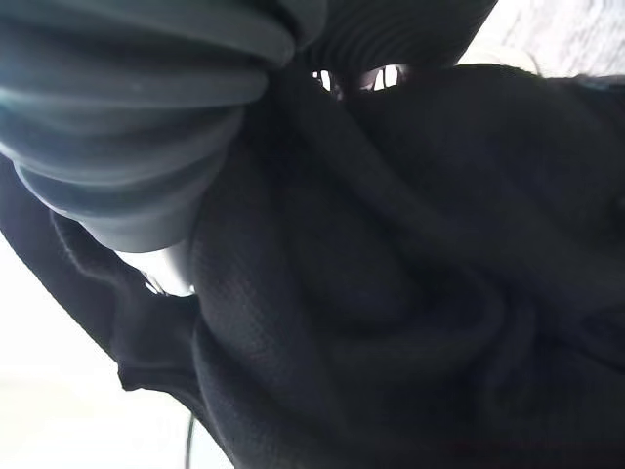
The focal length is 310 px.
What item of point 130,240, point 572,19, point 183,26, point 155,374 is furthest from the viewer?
point 572,19

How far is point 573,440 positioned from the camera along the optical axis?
0.06 meters

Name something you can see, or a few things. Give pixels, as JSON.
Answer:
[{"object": "black cloth", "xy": [390, 293]}]

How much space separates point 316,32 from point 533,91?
0.220 ft

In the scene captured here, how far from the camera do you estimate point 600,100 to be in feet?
0.26

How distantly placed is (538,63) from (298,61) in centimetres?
78.8

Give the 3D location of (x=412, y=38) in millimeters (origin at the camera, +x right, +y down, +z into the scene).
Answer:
(30, -57, 83)

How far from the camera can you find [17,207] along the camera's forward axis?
2.79 inches

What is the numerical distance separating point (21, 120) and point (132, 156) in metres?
0.01

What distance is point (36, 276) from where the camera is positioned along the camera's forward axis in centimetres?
7.2

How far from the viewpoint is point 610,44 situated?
501 millimetres

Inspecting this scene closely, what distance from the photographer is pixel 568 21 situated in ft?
1.86

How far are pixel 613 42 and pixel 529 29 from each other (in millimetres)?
182

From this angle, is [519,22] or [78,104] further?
[519,22]

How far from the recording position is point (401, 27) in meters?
0.08

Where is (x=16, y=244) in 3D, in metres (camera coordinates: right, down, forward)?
(-0.066, -0.001, 0.071)

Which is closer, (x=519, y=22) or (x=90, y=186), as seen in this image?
(x=90, y=186)

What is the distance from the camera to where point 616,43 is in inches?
19.43
